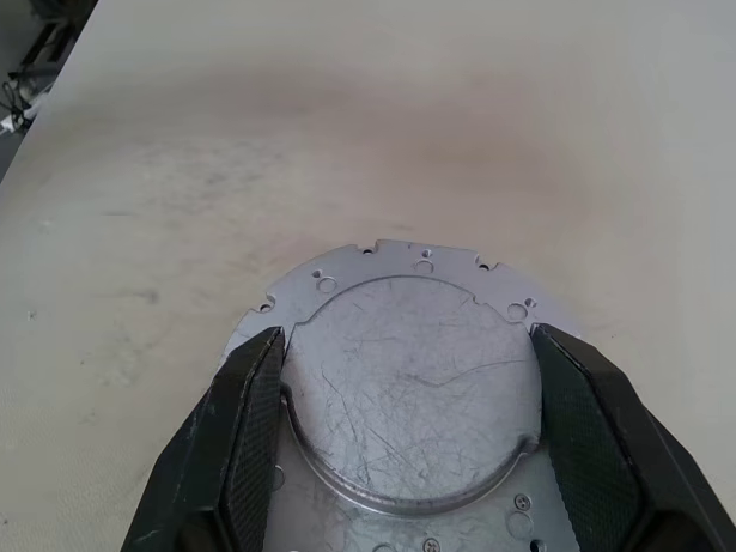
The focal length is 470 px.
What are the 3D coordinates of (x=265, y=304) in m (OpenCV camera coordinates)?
(-0.025, 0.007, 0.115)

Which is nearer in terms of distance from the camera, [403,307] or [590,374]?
[590,374]

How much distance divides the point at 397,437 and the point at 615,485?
0.124 ft

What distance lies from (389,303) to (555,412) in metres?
0.041

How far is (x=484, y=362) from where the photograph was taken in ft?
0.333

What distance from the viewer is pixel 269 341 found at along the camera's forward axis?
9.7 cm

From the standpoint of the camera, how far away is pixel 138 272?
17.2cm

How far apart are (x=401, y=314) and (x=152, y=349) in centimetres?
9.0

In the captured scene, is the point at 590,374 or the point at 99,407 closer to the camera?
the point at 590,374

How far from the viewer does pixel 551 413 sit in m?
0.094

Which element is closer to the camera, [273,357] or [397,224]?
[273,357]

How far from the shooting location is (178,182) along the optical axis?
0.657 feet

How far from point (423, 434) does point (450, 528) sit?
17 millimetres

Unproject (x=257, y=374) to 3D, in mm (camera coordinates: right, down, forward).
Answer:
(-20, 18, 85)

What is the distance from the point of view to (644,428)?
0.071m

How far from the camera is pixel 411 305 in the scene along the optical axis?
4.28 inches

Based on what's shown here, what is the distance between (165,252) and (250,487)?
0.128m

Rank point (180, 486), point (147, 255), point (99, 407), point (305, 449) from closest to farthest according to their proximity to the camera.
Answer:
point (180, 486) → point (305, 449) → point (99, 407) → point (147, 255)

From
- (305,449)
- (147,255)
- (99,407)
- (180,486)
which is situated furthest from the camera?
(147,255)

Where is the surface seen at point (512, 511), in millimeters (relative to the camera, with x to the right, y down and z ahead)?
(26, 43, 86)

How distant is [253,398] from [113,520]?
0.072 meters

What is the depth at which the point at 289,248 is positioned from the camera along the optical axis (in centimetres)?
17.6

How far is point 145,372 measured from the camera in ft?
0.474
